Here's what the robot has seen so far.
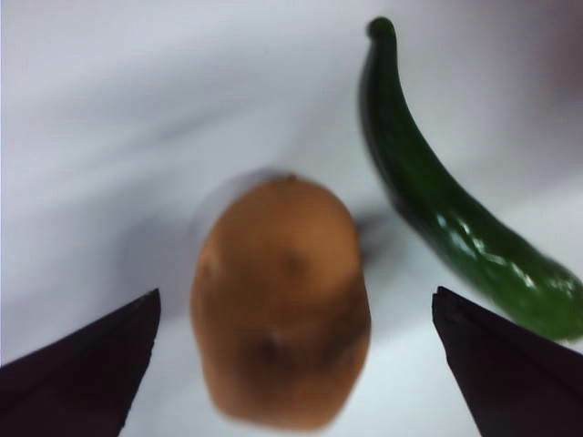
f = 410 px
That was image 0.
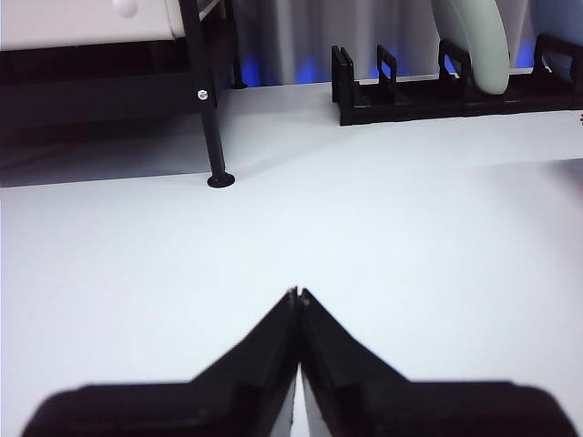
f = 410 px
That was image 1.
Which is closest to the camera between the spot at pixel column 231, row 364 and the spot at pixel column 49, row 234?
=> The spot at pixel column 231, row 364.
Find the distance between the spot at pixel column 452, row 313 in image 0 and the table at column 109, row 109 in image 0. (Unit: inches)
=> 7 inches.
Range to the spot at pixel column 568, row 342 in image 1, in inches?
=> 10 inches.
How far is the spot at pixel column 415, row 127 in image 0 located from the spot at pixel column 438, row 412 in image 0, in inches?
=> 5 inches.
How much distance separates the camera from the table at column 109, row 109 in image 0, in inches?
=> 8 inches.
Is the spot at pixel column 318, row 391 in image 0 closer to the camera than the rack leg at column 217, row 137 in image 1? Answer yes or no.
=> Yes.
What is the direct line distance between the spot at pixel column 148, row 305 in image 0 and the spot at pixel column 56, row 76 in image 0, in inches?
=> 5 inches.
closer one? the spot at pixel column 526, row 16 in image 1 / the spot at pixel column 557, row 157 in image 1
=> The spot at pixel column 557, row 157 in image 1.
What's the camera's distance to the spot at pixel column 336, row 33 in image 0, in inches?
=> 8 inches.
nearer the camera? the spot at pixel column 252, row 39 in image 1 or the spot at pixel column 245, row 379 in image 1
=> The spot at pixel column 245, row 379 in image 1.
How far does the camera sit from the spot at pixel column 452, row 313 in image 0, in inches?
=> 4 inches.
